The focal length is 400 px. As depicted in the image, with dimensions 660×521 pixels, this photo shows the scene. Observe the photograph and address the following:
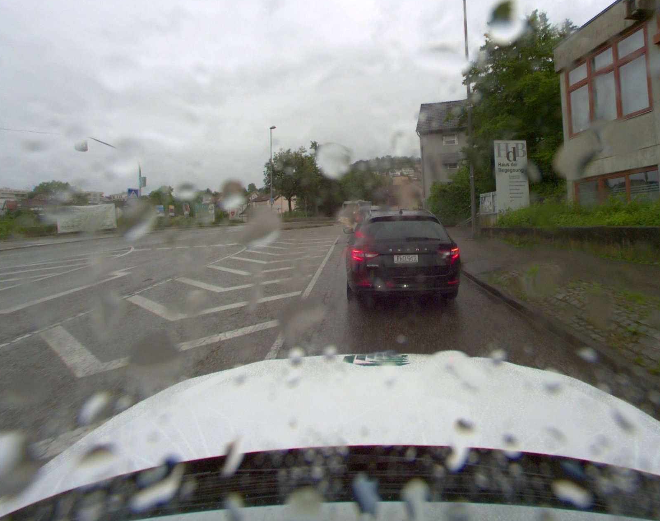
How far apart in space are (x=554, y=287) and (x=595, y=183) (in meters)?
9.85

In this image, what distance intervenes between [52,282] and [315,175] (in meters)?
37.7

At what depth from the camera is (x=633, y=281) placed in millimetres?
5838

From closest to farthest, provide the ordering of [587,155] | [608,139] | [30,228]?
1. [608,139]
2. [587,155]
3. [30,228]

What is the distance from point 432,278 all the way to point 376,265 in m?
0.75

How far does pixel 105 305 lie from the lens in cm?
702

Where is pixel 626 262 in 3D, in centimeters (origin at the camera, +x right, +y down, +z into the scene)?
(593, 6, 747)

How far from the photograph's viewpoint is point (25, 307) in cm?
706

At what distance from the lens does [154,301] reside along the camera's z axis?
714cm

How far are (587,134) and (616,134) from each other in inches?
50.9

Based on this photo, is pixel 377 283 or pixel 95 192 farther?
pixel 95 192

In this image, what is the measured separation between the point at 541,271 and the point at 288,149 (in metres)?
40.2

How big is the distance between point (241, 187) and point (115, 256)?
1255 centimetres

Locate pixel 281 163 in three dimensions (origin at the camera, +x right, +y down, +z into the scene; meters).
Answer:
(-5.28, -10.84, 44.63)

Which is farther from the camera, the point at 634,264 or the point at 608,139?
the point at 608,139

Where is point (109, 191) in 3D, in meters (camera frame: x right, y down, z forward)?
(-16.11, -5.20, 30.94)

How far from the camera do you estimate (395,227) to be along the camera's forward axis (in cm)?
530

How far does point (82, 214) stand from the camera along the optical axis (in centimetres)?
2906

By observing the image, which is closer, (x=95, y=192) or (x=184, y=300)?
(x=184, y=300)

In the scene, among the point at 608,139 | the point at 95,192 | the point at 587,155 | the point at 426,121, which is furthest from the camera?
the point at 426,121

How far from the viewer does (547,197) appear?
41.0 ft

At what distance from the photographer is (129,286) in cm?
861

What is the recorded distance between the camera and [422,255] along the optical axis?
5.28 meters
